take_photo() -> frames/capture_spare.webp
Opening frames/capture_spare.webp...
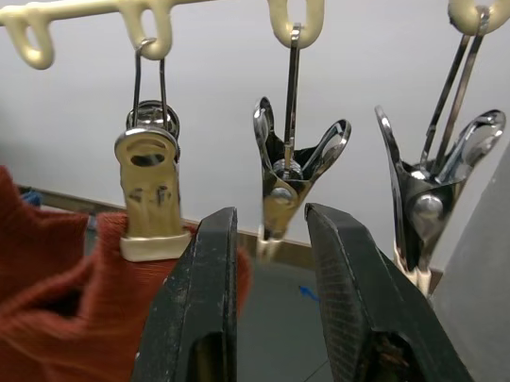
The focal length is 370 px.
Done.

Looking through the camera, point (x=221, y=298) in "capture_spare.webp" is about 66 mm away.
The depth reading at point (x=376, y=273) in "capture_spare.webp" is 72 mm.
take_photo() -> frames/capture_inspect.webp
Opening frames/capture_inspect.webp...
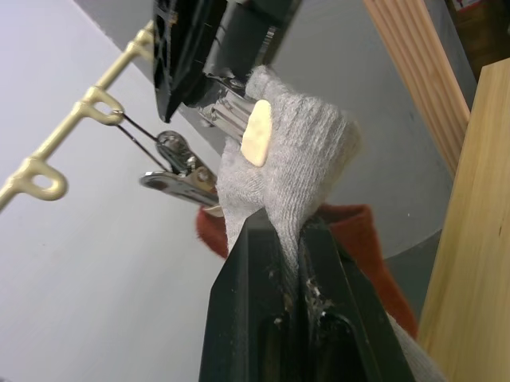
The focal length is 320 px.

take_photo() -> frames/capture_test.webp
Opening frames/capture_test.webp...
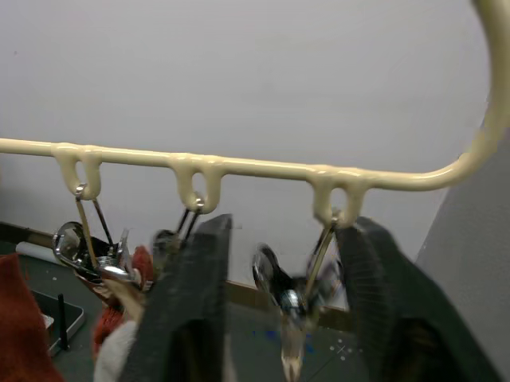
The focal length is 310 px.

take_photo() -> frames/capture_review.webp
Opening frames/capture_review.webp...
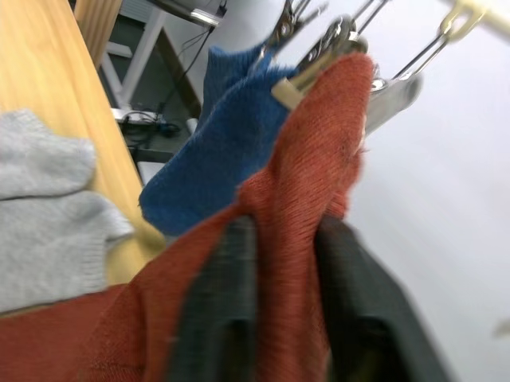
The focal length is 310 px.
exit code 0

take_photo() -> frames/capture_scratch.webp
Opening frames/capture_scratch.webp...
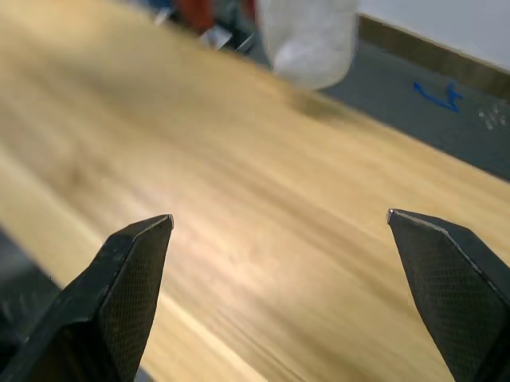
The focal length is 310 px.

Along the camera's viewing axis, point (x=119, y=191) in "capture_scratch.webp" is 298 mm out.
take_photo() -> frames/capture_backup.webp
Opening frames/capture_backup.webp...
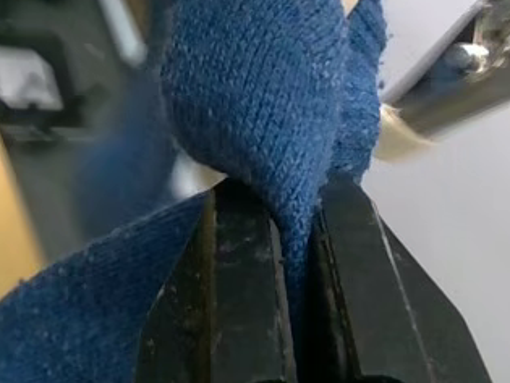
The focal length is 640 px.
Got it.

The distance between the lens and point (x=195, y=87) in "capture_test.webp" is 785 mm.
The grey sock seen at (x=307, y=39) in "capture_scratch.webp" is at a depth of 240 mm.
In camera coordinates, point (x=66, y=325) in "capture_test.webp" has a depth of 882 mm.
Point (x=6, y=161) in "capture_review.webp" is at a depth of 228 mm.
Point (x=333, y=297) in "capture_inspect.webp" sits 60 mm from the camera.
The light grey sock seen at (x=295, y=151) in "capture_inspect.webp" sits 77 mm from the camera.
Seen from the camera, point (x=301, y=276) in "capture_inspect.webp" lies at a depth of 67 mm.
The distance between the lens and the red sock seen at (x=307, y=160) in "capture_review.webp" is 84 mm.
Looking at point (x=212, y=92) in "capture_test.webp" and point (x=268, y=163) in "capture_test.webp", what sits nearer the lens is point (x=268, y=163) in "capture_test.webp".
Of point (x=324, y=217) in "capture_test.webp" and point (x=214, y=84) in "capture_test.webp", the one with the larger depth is point (x=214, y=84) in "capture_test.webp".
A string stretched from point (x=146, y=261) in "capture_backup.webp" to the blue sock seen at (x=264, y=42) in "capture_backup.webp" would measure 42 mm.
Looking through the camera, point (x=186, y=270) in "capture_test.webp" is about 71 mm away.
